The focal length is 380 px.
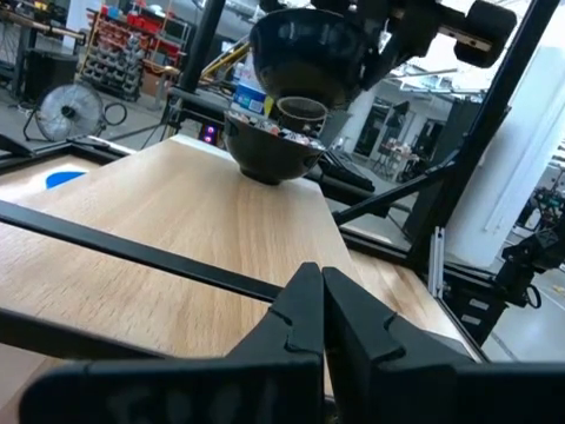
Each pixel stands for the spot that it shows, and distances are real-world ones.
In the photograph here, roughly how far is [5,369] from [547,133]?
161.53 inches

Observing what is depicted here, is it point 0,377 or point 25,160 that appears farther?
point 25,160

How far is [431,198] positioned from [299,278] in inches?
31.98

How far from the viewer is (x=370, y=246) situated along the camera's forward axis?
870 millimetres

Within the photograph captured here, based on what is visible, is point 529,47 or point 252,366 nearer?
point 252,366

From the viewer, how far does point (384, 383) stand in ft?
0.19

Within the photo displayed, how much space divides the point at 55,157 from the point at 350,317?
763 millimetres

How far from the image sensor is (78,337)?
12.9 cm

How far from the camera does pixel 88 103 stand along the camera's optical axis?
9.985 feet

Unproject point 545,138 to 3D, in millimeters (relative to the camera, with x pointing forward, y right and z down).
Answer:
(3366, 2375, -664)

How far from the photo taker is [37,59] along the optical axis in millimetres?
3471

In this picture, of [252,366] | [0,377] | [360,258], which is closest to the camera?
[252,366]

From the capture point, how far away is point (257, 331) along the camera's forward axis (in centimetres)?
6.7

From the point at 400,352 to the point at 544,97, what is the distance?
412.8 cm

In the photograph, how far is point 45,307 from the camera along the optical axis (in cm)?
13.2

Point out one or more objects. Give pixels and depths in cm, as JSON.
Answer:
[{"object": "floor fan", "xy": [70, 112], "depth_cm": 296.2}]

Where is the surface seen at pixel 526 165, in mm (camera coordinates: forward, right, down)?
(3466, 2266, -431)

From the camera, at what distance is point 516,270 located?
89.2 cm
